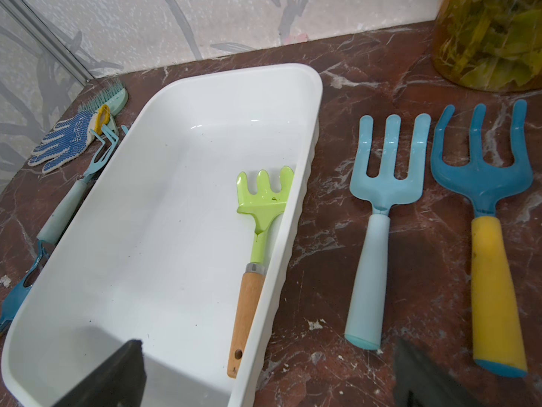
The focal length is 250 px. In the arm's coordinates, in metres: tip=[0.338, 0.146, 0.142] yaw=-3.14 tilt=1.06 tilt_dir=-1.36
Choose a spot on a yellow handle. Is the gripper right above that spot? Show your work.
Yellow handle: pixel (498, 350)
Spot straight below the gripper: (324, 365)
Gap right in the picture ≈ 0.113 m
Gap up in the picture ≈ 0.007 m
Picture right, in the arm's axes = (cos(yaw), sin(yaw)) = (cos(-3.14), sin(-3.14)) = (-1.000, -0.002)
Picture up, in the arm's axes = (-sin(yaw), cos(yaw)) = (0.002, -1.000)
Move = gap right * picture right + gap up * picture up = 0.113 * (-1.000, -0.002) + 0.007 * (0.002, -1.000) = (-0.113, -0.007) m
Target = tip + move = (0.338, 0.146) + (-0.113, -0.007) = (0.225, 0.139) m
Length of the move = sqrt((-0.113)^2 + (-0.007)^2) = 0.113 m
Lined up (within 0.02 m)? 0.113 >= 0.02, so no
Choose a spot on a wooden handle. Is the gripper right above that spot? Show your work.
Wooden handle: pixel (252, 280)
Spot straight below the gripper: (324, 365)
Gap right in the picture ≈ -0.054 m
Gap up in the picture ≈ 0.062 m
Picture right, in the arm's axes = (cos(yaw), sin(yaw)) = (cos(-3.14), sin(-3.14)) = (-1.000, -0.002)
Picture up, in the arm's axes = (-sin(yaw), cos(yaw)) = (0.002, -1.000)
Move = gap right * picture right + gap up * picture up = -0.054 * (-1.000, -0.002) + 0.062 * (0.002, -1.000) = (0.054, -0.062) m
Target = tip + move = (0.338, 0.146) + (0.054, -0.062) = (0.392, 0.084) m
Length of the move = sqrt(0.054^2 + (-0.062)^2) = 0.082 m
Lined up (within 0.02 m)? 0.082 >= 0.02, so no
